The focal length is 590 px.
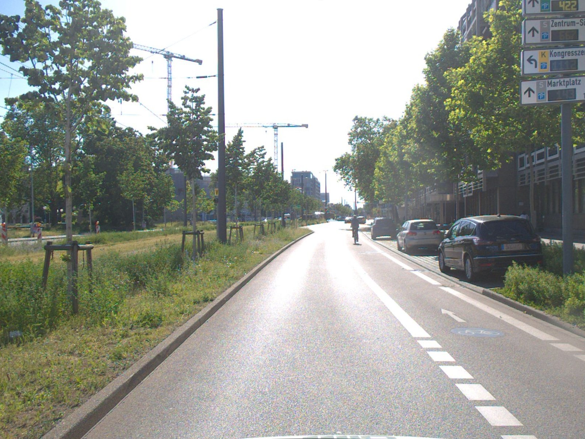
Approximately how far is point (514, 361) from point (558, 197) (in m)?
36.0

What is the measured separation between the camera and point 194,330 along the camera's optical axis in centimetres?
804

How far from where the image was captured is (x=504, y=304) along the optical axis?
1125 centimetres

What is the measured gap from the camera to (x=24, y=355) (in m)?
6.25

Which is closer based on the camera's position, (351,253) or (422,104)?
(351,253)

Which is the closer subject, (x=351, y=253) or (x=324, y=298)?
(x=324, y=298)

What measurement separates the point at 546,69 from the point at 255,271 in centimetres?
875

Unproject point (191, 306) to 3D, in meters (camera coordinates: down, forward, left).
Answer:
(1.33, 9.55, 1.62)

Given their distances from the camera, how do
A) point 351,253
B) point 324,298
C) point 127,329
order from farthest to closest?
point 351,253
point 324,298
point 127,329

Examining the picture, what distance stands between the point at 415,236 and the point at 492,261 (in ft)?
40.7

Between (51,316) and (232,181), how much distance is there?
2240cm

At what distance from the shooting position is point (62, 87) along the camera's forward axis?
9.64 meters

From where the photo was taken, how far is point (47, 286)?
9.42m

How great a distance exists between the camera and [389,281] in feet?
50.3

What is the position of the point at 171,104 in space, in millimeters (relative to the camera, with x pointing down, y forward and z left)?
(-3490, 19045, 3865)

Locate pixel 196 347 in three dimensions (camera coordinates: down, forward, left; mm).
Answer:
(1465, 7151, 1146)

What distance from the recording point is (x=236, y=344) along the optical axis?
24.1 feet

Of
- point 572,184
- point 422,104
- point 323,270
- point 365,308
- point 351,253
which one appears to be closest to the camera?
point 365,308

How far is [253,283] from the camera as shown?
1428 cm

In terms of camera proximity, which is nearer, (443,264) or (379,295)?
(379,295)

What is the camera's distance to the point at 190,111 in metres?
19.4

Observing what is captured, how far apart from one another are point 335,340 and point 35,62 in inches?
225

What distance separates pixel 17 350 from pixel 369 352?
163 inches
